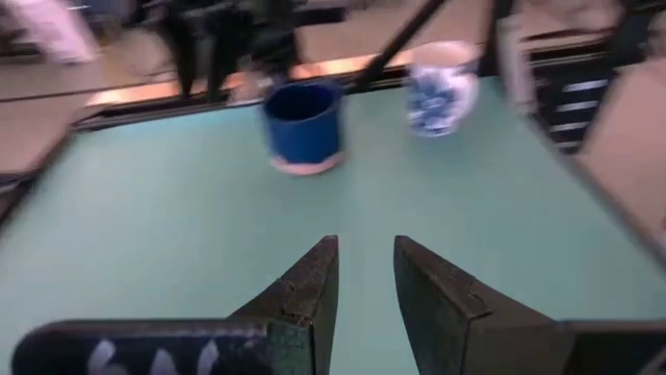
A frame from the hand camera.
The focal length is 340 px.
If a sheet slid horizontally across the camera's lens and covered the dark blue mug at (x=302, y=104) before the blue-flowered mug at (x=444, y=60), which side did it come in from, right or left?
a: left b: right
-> a
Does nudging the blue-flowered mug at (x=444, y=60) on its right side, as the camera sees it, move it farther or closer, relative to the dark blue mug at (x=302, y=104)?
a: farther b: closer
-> b
